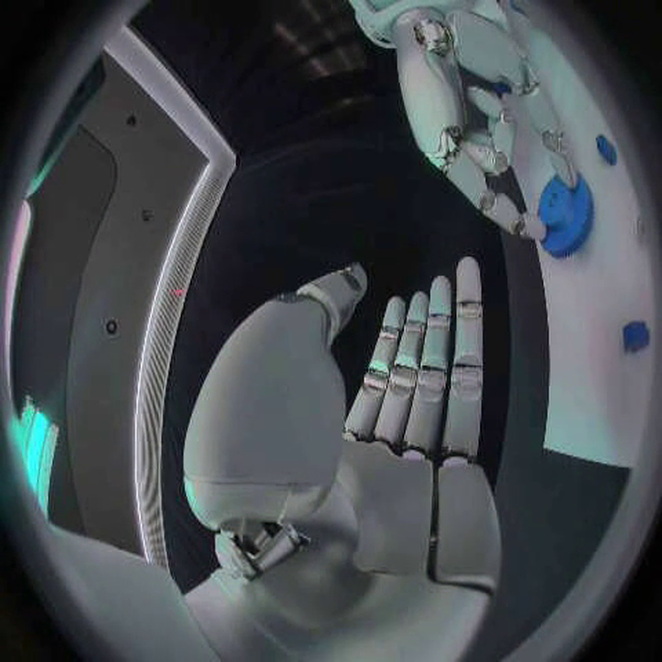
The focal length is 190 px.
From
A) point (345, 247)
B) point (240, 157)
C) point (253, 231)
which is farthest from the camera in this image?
point (240, 157)

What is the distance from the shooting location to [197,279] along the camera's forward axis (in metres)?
1.03

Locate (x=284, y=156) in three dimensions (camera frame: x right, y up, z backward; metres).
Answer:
(-0.335, 0.978, -1.077)

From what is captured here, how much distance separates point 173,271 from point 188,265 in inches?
4.53

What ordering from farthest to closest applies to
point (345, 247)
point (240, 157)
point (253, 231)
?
point (240, 157) → point (253, 231) → point (345, 247)

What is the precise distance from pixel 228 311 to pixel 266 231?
0.39m

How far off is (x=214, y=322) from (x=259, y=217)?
53.8 centimetres

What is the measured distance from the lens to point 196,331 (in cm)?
90.3

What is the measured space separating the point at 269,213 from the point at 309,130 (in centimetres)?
69.2

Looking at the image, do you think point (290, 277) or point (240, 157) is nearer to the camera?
point (290, 277)

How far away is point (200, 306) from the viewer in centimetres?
94.5

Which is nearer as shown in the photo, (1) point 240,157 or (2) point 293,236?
(2) point 293,236

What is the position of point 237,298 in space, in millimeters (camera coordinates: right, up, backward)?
(-464, 127, -848)

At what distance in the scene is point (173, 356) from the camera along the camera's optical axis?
0.94 m

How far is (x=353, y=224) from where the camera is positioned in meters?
0.73

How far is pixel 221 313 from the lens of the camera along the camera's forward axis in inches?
33.98

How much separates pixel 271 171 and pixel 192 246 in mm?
703

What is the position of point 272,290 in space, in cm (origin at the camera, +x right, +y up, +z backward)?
(-26.1, 14.1, -78.4)

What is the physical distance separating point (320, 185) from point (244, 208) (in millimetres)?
547

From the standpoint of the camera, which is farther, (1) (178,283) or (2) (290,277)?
(1) (178,283)

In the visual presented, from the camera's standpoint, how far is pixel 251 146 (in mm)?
1343

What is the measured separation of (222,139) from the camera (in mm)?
1224

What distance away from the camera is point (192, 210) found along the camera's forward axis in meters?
1.07
